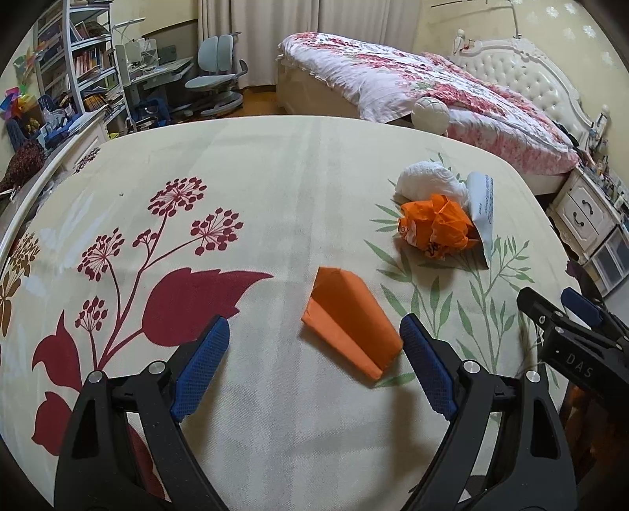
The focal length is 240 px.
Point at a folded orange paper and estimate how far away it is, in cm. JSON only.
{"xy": [348, 322], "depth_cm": 11.4}
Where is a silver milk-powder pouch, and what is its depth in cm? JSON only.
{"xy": [482, 204], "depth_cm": 15.8}
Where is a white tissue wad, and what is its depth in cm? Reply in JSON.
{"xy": [429, 181], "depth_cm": 16.1}
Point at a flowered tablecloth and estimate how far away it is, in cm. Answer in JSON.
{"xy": [275, 177], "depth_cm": 20.3}
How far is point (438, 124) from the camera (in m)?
0.445
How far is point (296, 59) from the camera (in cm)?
102.1
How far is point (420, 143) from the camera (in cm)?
26.8
